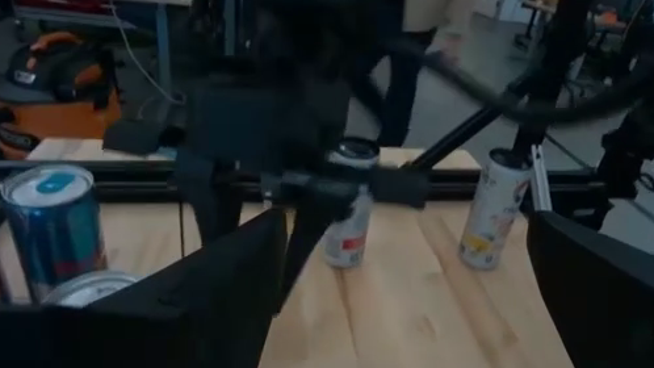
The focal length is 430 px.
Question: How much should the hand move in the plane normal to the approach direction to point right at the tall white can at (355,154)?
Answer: left 38 millimeters; down 98 millimeters

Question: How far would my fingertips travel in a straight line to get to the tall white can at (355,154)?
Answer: about 360 millimeters

